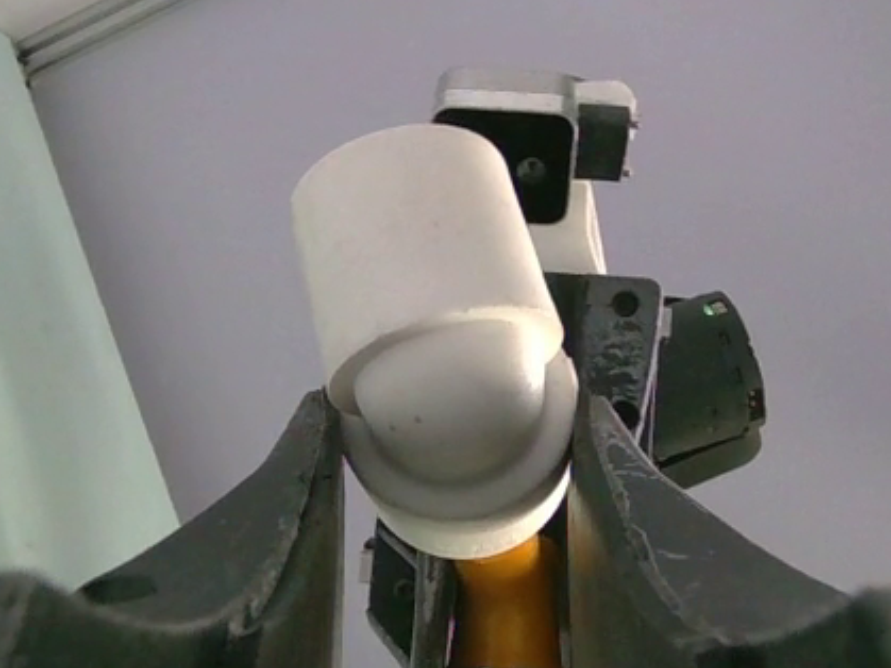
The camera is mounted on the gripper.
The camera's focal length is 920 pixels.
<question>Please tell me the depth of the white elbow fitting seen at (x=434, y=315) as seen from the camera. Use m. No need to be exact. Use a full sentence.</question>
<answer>The camera sees the white elbow fitting seen at (x=434, y=315) at a depth of 0.12m.</answer>
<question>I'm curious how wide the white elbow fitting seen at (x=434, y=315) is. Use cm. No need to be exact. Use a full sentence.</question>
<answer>The estimated width of the white elbow fitting seen at (x=434, y=315) is 3cm.</answer>
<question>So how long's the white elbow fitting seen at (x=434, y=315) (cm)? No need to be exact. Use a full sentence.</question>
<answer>Tip to tip, the white elbow fitting seen at (x=434, y=315) measures about 6cm.</answer>
